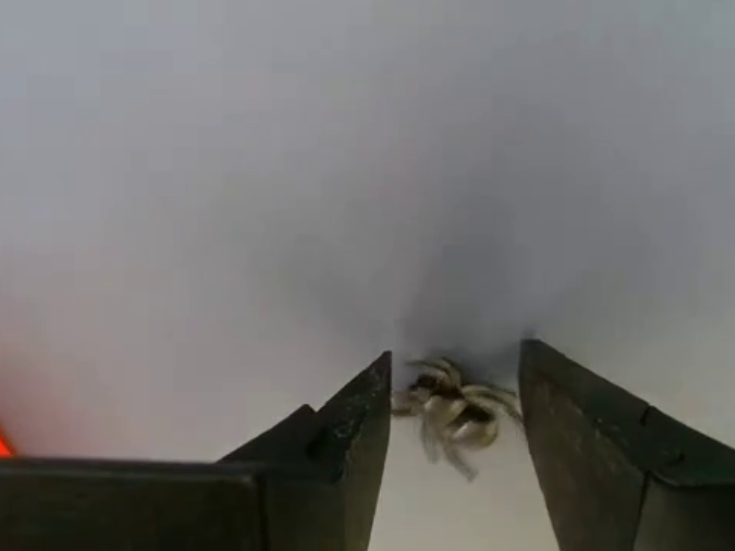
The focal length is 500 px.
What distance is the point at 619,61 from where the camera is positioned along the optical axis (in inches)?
3.36

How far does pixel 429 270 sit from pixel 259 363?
47 mm

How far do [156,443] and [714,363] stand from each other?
0.451ft

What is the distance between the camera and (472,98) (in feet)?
0.299

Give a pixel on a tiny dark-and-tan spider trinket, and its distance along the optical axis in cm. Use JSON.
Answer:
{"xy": [450, 414], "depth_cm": 11.5}

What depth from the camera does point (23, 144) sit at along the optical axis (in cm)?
10.8

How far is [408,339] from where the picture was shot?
111 millimetres

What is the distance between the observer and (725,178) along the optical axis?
0.294ft

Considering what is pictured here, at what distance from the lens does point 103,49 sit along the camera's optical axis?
9.8cm

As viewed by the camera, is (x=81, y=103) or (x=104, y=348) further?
(x=104, y=348)

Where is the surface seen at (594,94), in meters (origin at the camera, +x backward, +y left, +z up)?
(-0.088, -0.042, 0.033)

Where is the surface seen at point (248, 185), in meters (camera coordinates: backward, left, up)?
(-0.104, 0.024, 0.018)

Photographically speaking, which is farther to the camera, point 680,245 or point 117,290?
point 117,290

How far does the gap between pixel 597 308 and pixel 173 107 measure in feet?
0.315

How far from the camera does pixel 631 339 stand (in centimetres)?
10.4

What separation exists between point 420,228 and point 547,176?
27 millimetres

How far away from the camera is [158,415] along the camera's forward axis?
131 millimetres
